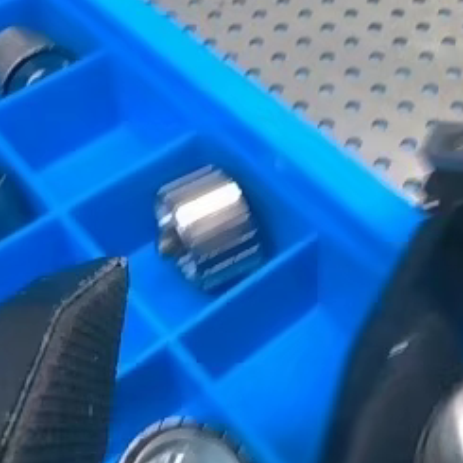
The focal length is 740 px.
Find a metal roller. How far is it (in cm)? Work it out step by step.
Position in the image: (208, 235)
Edge pixels: (159, 252), (249, 210)
Apparent span = √((249 − 159)² + (252 − 210)²) = 99 px
True span ≈ 3.0 cm
Distance = focal length × true span ÷ apparent span = 740 × 3.0 ÷ 99 = 22.4 cm
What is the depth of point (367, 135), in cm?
28.9
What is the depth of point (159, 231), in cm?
22.1
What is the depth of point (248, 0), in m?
0.35
